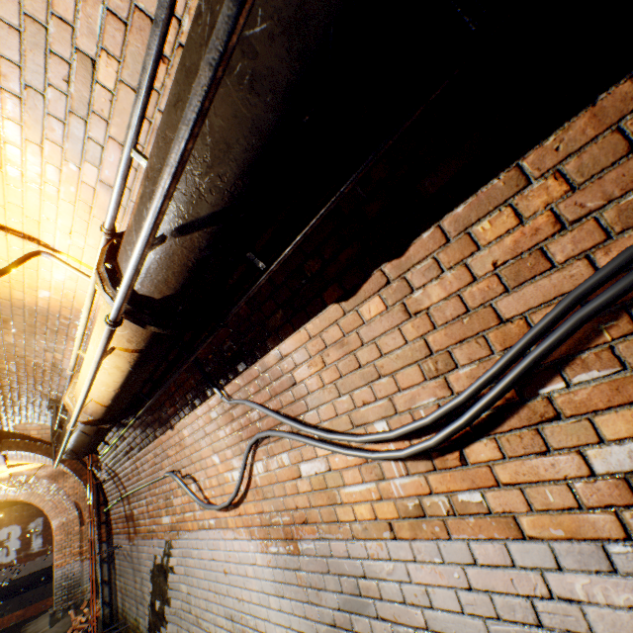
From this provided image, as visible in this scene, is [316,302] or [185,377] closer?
[316,302]

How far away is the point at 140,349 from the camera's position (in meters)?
1.78

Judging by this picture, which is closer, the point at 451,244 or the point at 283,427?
the point at 451,244

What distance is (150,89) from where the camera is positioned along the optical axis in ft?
3.49

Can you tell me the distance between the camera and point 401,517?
1.56m

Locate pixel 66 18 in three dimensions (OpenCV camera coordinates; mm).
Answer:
(-1035, -1236, 1312)

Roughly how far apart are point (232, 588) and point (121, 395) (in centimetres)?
204

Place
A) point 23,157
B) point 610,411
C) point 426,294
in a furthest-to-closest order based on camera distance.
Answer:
point 23,157, point 426,294, point 610,411

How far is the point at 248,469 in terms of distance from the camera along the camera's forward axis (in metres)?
2.60

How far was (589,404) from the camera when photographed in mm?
1026

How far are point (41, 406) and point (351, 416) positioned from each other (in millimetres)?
5867

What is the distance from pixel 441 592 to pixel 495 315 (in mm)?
1256

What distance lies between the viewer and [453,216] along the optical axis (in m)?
1.23

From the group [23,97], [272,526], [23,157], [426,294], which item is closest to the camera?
[426,294]

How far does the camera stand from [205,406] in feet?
9.70

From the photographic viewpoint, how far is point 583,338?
103 cm

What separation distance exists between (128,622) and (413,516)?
7.37 metres

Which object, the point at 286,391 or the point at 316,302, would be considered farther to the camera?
the point at 286,391

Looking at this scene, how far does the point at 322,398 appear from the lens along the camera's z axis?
191cm

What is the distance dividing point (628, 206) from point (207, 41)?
122 centimetres

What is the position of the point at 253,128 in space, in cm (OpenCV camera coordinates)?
(-16, -49, 82)

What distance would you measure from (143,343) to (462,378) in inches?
63.2

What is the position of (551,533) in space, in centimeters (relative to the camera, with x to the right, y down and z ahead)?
(82, 76, 111)
